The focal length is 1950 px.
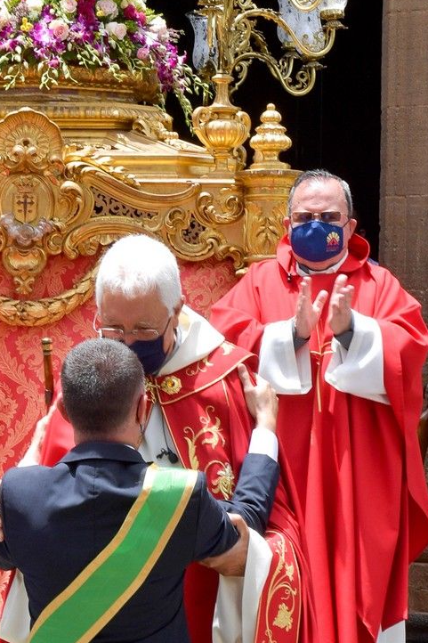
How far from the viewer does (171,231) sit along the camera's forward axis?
23.1ft

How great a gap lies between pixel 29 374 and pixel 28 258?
16.2 inches

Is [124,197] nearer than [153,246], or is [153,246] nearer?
[153,246]

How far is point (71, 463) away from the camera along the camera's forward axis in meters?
3.72

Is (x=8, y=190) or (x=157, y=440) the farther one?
(x=8, y=190)

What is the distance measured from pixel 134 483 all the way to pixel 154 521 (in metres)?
0.08

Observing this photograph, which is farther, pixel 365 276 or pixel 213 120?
pixel 213 120

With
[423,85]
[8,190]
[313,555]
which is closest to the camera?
[313,555]

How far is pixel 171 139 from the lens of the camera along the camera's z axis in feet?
24.4

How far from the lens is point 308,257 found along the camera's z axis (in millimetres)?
5743

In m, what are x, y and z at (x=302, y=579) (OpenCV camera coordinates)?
(0.19, 0.55, 4.18)

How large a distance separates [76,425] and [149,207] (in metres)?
3.37

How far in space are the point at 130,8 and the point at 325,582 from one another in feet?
9.31

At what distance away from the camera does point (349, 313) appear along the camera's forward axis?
5676 millimetres

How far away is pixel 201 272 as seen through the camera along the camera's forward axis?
23.3 ft

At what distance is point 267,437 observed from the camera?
4.24m

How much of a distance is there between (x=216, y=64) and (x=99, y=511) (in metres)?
3.92

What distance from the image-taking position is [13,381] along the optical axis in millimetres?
6897

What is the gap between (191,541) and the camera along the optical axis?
3.73 m

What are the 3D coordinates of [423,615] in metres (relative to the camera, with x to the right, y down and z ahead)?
(0.91, 1.29, 8.56)

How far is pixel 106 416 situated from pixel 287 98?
1051cm

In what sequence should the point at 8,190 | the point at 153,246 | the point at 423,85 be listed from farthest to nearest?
the point at 423,85 → the point at 8,190 → the point at 153,246

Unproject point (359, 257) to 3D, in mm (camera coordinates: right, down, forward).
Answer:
(451, -197, 6080)
